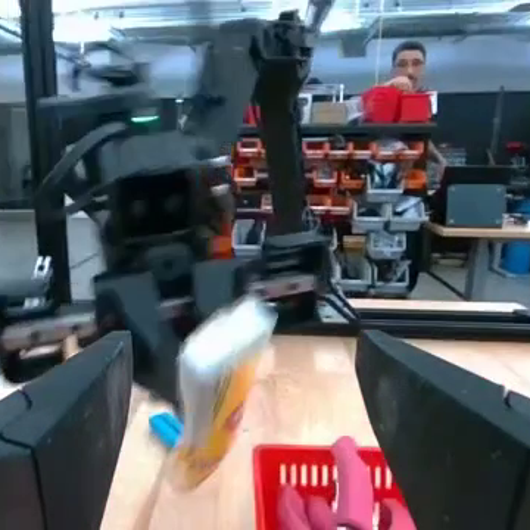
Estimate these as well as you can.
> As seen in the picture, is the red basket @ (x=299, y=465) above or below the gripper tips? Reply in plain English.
The red basket @ (x=299, y=465) appears below the gripper tips in the picture.
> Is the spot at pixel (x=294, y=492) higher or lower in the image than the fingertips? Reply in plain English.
The spot at pixel (x=294, y=492) is lower in the image.
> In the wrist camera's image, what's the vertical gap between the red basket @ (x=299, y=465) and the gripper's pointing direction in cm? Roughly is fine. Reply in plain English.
Move 18 centimetres down.
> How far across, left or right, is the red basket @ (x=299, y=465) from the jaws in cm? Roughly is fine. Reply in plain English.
Roughly 6 centimetres to the right for the red basket @ (x=299, y=465).
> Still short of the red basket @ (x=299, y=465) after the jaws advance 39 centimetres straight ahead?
No.
